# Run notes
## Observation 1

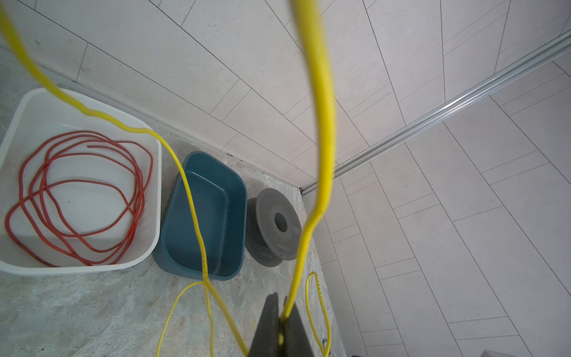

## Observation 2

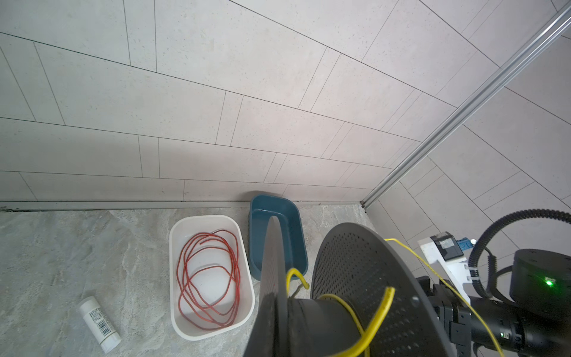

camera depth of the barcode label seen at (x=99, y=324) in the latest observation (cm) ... 34.7
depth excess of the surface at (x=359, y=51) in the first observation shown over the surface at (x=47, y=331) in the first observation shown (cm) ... 23.0
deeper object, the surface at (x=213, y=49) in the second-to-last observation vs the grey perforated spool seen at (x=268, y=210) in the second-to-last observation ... grey perforated spool seen at (x=268, y=210) in the second-to-last observation
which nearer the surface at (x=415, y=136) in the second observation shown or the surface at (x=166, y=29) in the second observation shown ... surface at (x=166, y=29) in the second observation shown
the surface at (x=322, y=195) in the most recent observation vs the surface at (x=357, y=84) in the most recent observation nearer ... surface at (x=357, y=84) in the most recent observation
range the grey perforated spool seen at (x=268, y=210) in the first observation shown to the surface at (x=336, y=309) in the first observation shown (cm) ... 50.3
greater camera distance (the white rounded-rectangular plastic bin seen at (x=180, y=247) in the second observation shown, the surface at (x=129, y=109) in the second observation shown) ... white rounded-rectangular plastic bin seen at (x=180, y=247) in the second observation shown
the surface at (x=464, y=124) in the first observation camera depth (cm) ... 64.0
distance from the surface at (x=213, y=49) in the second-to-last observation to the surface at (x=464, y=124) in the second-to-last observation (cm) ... 77.5
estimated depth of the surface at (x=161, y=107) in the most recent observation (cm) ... 39.4
